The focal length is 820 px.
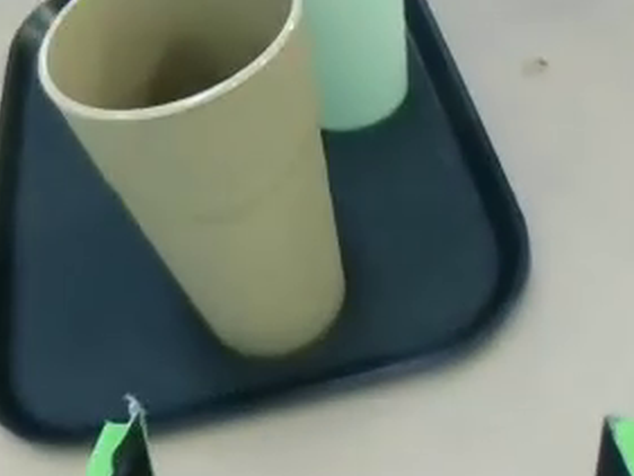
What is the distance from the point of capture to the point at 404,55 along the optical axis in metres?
0.41

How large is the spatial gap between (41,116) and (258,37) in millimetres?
230

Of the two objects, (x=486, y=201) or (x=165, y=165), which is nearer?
(x=165, y=165)

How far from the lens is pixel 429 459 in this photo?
0.31m

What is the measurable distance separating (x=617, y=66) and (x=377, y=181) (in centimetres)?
15.2

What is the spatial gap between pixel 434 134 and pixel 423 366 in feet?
0.42

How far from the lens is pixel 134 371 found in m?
0.35

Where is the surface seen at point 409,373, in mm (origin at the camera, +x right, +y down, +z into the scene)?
(38, 57, 338)

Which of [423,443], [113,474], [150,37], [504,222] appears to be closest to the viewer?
[113,474]

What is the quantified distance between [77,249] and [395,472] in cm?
19.7

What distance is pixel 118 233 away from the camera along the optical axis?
0.41 metres

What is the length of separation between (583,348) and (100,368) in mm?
212

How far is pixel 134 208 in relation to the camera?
273mm

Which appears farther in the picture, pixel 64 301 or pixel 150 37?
pixel 64 301

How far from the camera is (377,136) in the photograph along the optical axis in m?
0.41

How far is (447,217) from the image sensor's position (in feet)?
1.23

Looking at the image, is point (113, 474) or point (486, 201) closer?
point (113, 474)

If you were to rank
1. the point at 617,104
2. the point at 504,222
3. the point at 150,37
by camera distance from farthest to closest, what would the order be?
the point at 617,104 > the point at 504,222 > the point at 150,37

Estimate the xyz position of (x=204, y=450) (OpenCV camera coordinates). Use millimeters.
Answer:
(-48, 89, 333)

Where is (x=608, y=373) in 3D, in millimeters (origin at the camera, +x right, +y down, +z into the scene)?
(119, 56, 320)

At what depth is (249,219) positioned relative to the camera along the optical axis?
27.1cm

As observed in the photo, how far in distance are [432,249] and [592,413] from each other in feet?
0.34

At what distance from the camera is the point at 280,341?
34.3cm
